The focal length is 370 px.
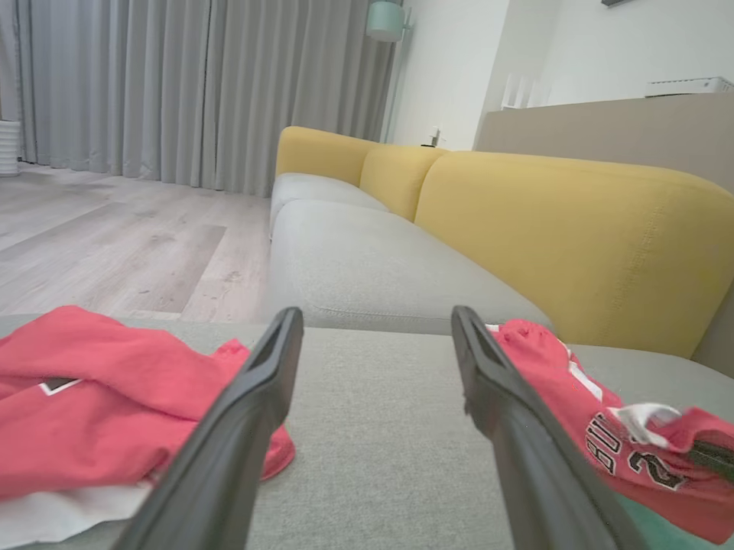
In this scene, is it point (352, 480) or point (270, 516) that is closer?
point (270, 516)

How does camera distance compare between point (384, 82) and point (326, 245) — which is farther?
point (384, 82)

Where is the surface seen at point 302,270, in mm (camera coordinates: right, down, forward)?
(-129, -9, 755)

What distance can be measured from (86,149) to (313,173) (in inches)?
78.06

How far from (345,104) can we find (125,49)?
5.932 ft

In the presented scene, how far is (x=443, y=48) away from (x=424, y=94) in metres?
0.305

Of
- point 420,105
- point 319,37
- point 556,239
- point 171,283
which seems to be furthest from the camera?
point 319,37

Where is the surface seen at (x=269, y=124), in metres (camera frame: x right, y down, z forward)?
(-0.866, -1.347, 3.400)

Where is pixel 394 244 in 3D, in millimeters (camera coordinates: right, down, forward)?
(73, -79, 990)

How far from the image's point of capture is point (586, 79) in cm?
158.3

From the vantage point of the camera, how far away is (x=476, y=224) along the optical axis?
120.6 cm

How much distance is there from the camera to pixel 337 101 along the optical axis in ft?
11.396

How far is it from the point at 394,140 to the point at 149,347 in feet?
10.344

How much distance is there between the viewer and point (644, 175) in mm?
719

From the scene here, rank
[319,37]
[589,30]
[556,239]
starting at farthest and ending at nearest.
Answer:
[319,37], [589,30], [556,239]

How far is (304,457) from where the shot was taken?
25.0 cm

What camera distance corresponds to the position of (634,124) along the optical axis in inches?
41.44

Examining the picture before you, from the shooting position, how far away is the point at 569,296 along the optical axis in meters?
0.794

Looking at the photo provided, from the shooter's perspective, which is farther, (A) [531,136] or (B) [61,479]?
(A) [531,136]

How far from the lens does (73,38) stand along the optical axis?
2872 millimetres

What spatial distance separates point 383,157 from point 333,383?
2.102 m

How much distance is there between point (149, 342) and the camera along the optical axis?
0.259m

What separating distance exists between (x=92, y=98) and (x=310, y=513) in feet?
12.735
